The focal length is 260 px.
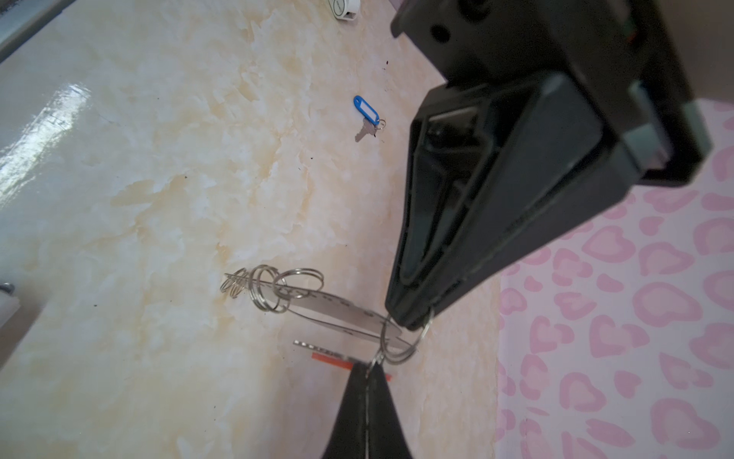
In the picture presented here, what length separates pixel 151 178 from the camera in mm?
198

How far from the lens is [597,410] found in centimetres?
42.0

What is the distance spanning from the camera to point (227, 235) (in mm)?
228

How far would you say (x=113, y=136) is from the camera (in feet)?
0.616

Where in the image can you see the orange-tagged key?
(331, 360)

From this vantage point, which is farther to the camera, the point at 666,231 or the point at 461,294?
the point at 666,231

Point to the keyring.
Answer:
(337, 312)

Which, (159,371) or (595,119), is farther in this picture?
(159,371)

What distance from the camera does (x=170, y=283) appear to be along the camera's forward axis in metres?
0.196

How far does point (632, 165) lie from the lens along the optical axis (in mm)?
71

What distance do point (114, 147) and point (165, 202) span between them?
0.047 metres

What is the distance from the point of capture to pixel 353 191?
0.333m

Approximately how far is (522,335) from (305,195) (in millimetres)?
529

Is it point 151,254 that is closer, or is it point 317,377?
point 151,254

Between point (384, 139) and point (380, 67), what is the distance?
116 mm

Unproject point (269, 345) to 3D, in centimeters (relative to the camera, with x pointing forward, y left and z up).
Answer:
(23.6, 8.8, -9.9)

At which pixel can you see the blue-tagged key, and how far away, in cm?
(362, 106), 36.4 cm

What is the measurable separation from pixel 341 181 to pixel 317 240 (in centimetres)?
8.0

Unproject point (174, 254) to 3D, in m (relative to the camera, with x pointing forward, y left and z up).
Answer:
(0.201, 0.149, -0.018)

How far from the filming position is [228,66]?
0.251m
